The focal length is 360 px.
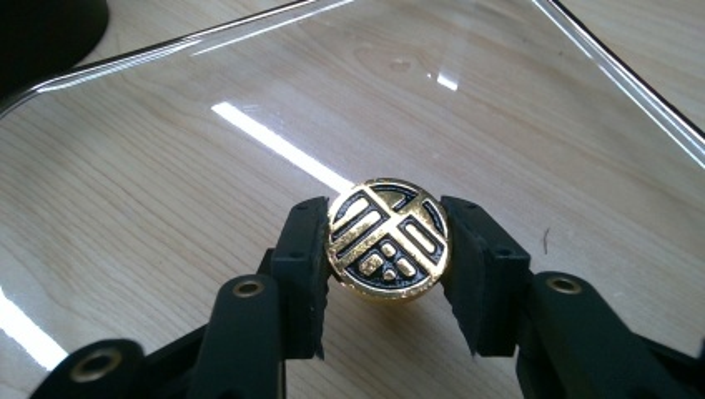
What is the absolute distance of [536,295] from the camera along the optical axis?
6.6 cm

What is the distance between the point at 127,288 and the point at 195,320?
2.9 cm

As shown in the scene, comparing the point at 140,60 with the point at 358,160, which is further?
the point at 140,60

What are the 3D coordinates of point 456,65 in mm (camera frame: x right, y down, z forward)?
(50, -64, 172)

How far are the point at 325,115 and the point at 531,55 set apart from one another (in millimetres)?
105

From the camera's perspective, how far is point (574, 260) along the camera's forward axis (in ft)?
0.433

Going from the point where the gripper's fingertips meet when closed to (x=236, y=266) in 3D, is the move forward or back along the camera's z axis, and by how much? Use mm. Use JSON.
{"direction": "forward", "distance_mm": 21}

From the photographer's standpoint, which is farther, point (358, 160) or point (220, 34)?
point (220, 34)

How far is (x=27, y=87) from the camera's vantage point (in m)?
0.166

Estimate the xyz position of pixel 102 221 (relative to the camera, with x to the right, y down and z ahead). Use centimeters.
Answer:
(-9.9, 0.9, 14.2)

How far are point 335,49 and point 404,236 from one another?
12.3cm

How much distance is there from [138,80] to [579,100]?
20.5cm

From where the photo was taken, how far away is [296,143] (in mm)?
155

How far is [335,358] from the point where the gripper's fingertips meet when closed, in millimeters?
49

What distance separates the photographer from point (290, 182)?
0.484 feet

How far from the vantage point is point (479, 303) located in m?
0.074

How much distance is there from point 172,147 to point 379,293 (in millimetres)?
119

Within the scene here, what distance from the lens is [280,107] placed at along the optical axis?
16.3 cm

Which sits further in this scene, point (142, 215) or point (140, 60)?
point (140, 60)

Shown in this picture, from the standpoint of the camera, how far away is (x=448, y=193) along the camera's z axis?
0.144 meters

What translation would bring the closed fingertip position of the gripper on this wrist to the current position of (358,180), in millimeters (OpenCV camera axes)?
(-6, -14, 35)

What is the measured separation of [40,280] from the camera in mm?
133

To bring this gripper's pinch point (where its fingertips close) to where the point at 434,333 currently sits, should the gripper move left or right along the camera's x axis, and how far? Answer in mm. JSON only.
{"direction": "right", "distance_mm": 19}

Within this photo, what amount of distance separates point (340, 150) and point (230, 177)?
0.047 metres

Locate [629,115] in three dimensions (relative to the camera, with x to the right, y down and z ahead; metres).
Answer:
(0.122, -0.037, 0.158)
